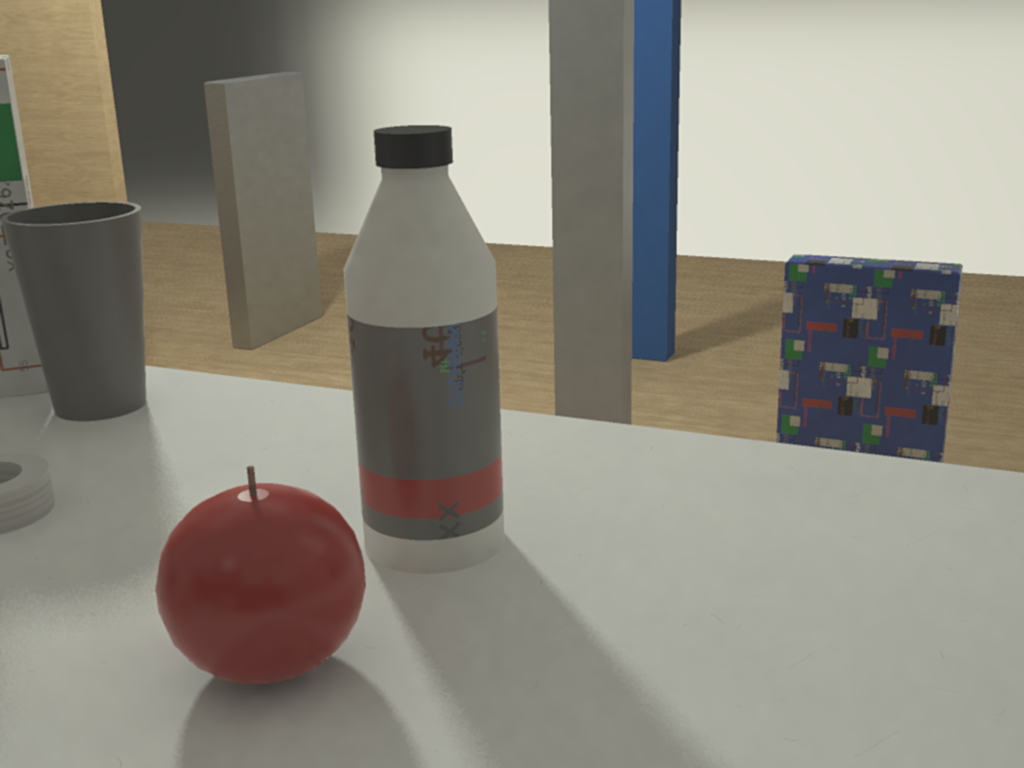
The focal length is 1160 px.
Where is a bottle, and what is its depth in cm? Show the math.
Position in the image: (424, 364)
Opposite edges: (414, 125), (431, 573)
Apparent size = √((431 - 414)² + (573 - 125)²) = 448 px
Real size ≈ 17.8 cm
Distance = focal length × real size / apparent size = 1160 × 17.8 / 448 = 46.1 cm
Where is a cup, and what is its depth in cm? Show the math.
Position in the image: (84, 303)
Opposite edges: (70, 203), (81, 420)
Apparent size = √((81 - 70)² + (420 - 203)²) = 217 px
Real size ≈ 12.7 cm
Distance = focal length × real size / apparent size = 1160 × 12.7 / 217 = 67.9 cm
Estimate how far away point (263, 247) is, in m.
3.905
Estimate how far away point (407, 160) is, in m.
0.433
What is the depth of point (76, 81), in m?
3.110
